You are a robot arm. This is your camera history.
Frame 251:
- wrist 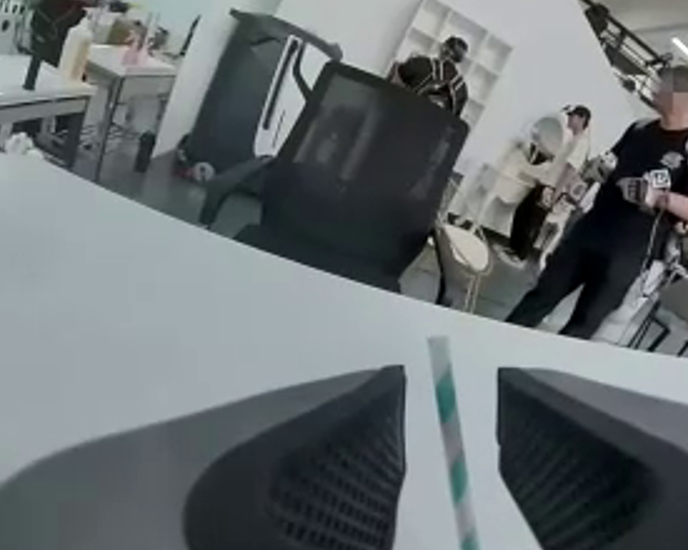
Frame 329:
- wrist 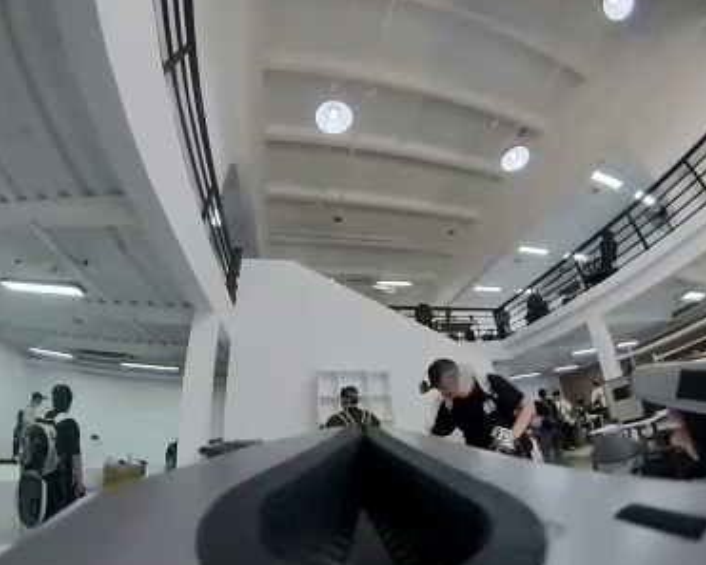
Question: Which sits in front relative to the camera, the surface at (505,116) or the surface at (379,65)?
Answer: the surface at (379,65)

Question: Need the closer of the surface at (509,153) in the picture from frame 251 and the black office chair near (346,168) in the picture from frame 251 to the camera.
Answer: the black office chair near (346,168) in the picture from frame 251

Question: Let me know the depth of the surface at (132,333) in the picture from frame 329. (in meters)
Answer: 4.29 m

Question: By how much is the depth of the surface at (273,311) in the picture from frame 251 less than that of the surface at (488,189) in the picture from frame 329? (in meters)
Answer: 6.77 m

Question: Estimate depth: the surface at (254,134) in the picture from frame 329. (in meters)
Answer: 4.49 m

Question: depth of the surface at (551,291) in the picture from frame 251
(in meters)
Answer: 1.56 m

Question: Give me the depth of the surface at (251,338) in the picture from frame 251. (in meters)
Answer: 0.35 m

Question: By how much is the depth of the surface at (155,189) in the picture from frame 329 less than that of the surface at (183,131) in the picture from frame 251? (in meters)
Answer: 1.19 m

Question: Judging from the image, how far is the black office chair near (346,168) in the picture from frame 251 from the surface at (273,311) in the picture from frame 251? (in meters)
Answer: 0.72 m

